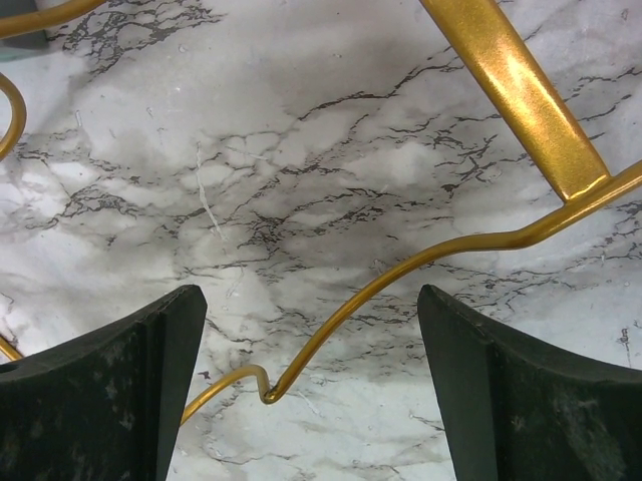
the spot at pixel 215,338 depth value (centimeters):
20
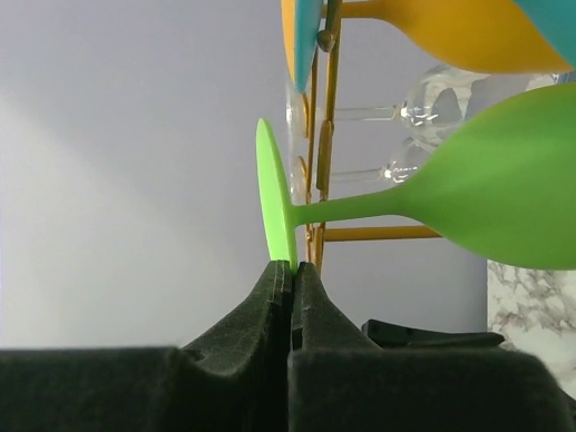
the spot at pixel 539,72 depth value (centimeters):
26
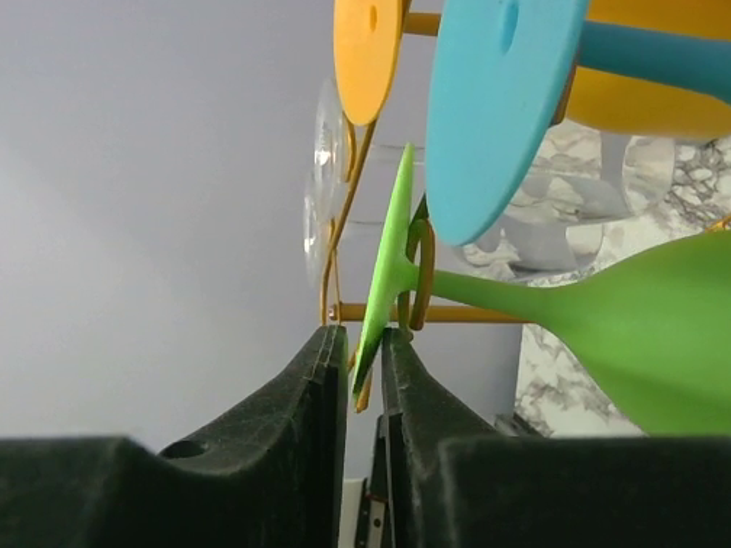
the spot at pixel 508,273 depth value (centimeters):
37
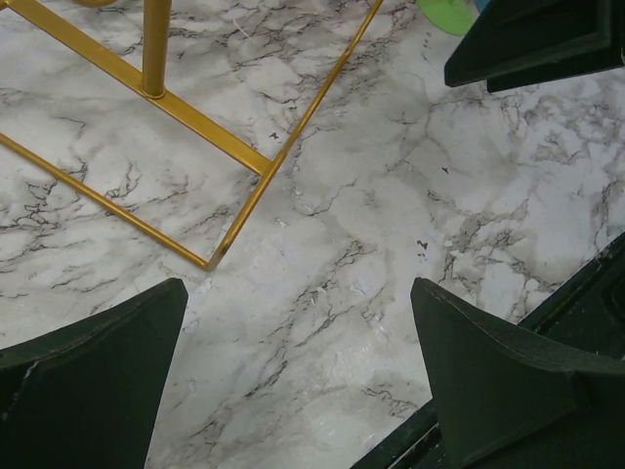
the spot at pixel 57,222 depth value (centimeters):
20
